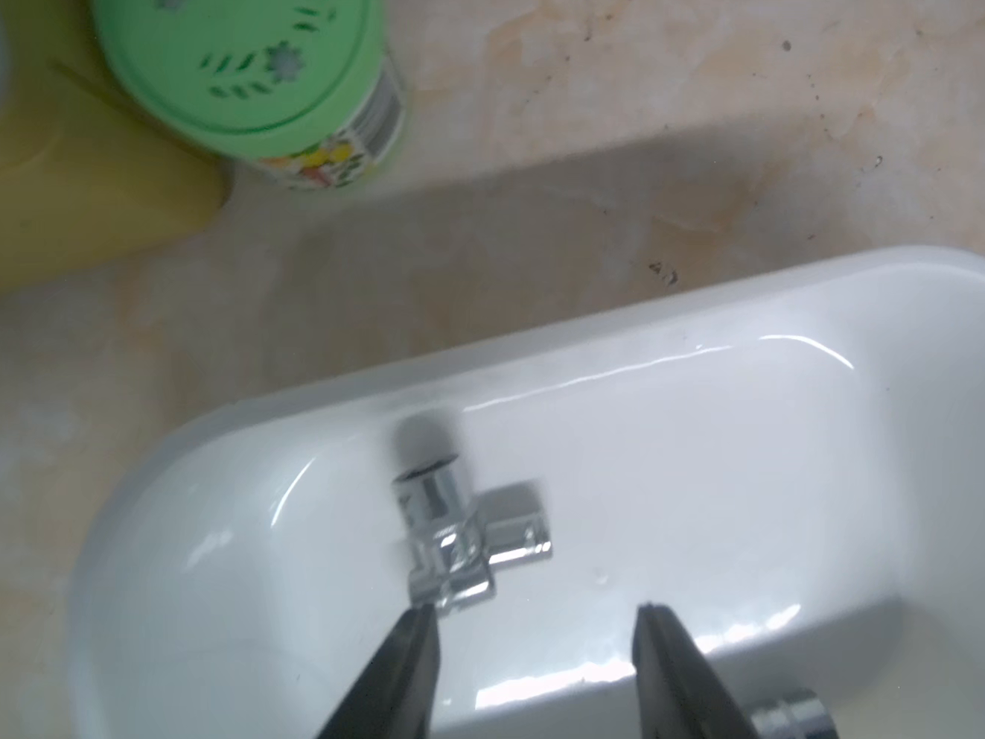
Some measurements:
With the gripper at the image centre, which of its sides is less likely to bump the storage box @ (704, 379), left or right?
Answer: Left
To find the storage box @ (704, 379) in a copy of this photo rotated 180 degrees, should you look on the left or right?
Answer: Left
